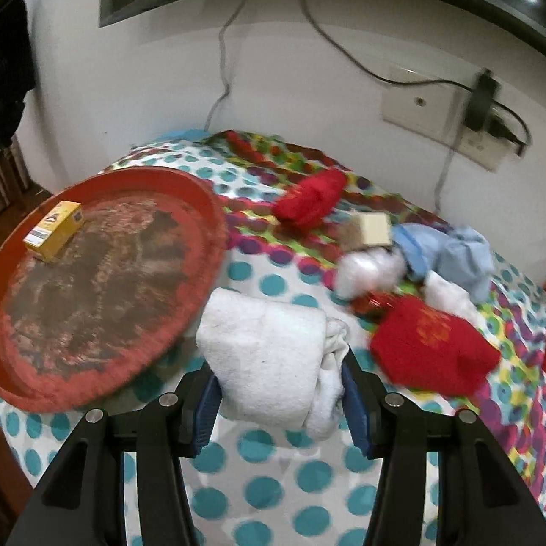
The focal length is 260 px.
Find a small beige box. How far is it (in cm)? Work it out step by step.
Pixel: (374, 228)
Edge pixels: (361, 212), (366, 249)
Size in pixels = √((366 - 361)² + (249 - 212)²) = 37 px
True size ≈ 3.2 cm
Depth = focal length × true size / size in pixels = 260 × 3.2 / 37 = 22.5 cm
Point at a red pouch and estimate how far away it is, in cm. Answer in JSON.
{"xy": [433, 351], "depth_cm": 15.2}
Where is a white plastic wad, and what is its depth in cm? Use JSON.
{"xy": [365, 266], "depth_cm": 20.6}
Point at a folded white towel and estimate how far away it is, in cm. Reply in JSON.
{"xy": [263, 351], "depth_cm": 9.2}
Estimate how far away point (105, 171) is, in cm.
34.1
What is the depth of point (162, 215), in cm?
28.8
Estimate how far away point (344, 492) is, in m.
0.128
